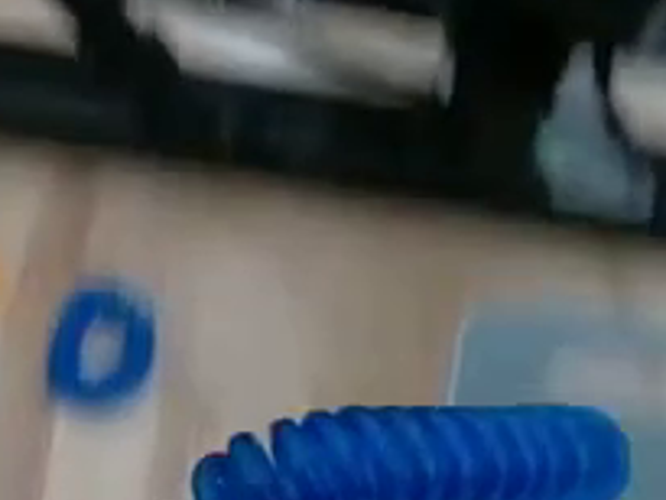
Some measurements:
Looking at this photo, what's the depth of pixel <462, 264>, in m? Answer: 0.494 m
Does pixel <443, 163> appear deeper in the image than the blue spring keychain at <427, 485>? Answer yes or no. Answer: yes
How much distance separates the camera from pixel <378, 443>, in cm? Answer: 10.1 cm
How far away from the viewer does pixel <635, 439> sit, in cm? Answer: 36.1 cm
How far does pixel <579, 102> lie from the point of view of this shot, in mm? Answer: 560 mm
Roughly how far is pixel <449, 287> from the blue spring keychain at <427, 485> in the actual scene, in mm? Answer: 378 mm
